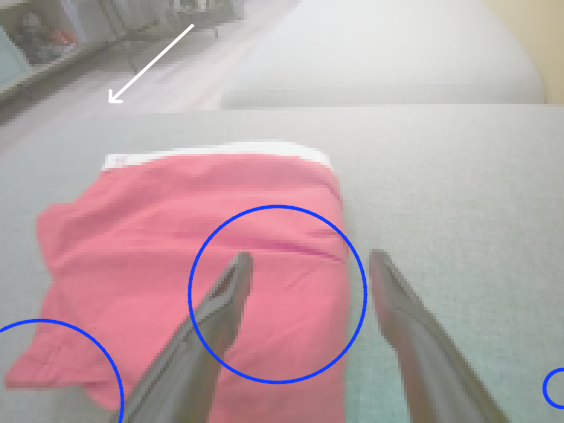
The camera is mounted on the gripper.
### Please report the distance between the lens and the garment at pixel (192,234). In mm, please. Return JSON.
{"result_mm": 151}

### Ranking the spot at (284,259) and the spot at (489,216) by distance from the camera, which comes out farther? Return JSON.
{"result": "spot at (489,216)"}

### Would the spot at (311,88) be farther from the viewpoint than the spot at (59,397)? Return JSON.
{"result": true}

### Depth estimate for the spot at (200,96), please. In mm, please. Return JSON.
{"result_mm": 1537}

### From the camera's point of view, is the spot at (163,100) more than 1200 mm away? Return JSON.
{"result": true}

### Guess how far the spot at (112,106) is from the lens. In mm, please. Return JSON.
{"result_mm": 1655}

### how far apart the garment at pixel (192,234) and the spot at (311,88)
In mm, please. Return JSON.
{"result_mm": 430}

